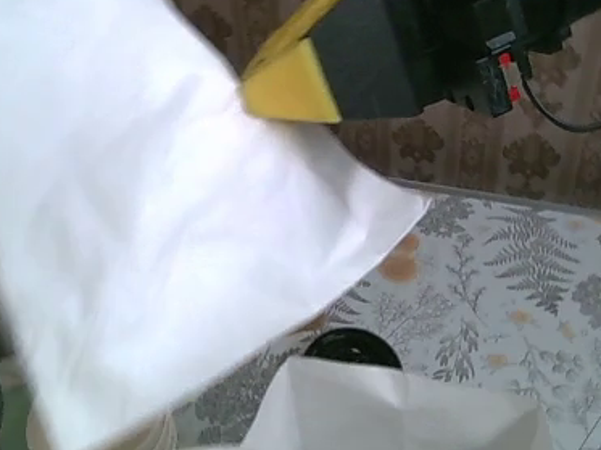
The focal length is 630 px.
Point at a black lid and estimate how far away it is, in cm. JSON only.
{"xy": [355, 345], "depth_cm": 56.3}
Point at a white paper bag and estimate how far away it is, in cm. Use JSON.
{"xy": [366, 449], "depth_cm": 31.3}
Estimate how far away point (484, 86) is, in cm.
23.0
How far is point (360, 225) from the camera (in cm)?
26.7
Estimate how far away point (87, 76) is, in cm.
23.3
